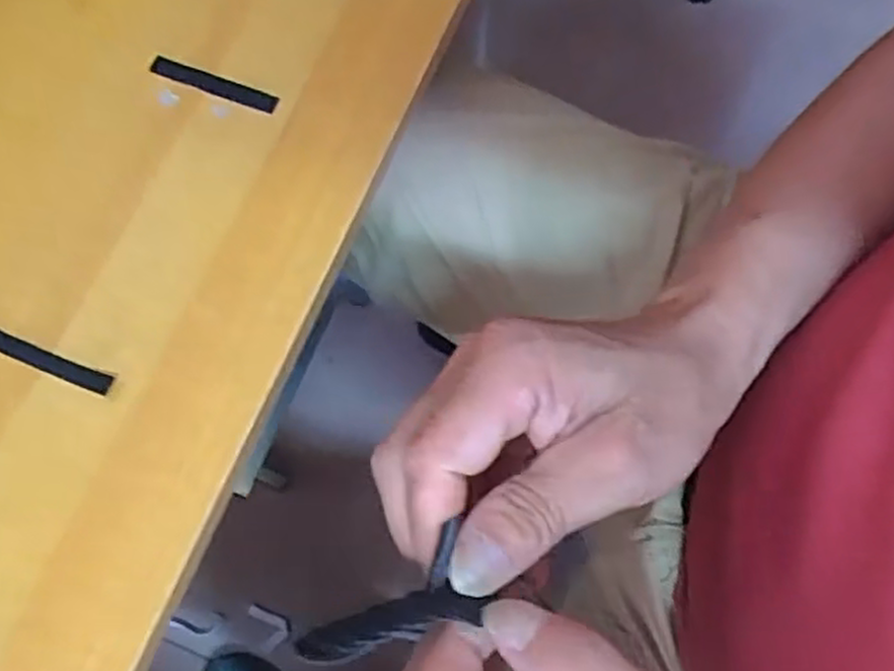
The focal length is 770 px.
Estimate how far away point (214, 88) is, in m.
0.375
